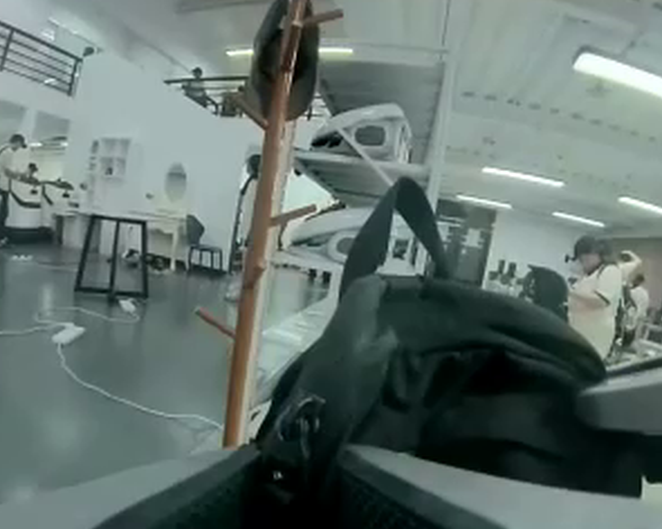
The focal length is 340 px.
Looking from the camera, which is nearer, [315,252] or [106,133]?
[315,252]

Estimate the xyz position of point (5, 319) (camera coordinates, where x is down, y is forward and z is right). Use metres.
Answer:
(0.352, 1.664, -2.184)

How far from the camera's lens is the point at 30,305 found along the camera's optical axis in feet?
6.49

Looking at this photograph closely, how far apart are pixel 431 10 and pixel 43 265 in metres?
4.57

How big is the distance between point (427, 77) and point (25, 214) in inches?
222.99

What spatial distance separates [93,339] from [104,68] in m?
5.56

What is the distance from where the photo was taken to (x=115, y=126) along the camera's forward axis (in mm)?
4716

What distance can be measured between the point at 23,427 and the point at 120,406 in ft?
1.37

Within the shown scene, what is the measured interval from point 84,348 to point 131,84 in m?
5.10

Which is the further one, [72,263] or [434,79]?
[72,263]

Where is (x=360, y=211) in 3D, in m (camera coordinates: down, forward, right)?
(-0.214, 1.366, 0.119)

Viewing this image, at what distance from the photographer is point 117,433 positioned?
1.07 metres

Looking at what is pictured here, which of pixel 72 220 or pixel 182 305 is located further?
pixel 72 220

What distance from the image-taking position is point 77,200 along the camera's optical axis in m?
4.65

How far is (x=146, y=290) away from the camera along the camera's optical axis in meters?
2.79

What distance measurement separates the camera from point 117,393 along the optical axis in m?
1.33

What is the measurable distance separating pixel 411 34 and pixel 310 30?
8.589 feet

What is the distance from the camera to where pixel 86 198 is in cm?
467.5

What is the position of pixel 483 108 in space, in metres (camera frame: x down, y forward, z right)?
(-1.789, 3.620, 1.771)

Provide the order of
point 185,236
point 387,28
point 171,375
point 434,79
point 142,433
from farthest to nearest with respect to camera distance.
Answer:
point 185,236
point 387,28
point 171,375
point 434,79
point 142,433

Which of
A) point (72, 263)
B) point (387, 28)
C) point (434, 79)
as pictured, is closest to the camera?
point (434, 79)

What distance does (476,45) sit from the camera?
2587 millimetres

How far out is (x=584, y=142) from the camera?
350.9 centimetres
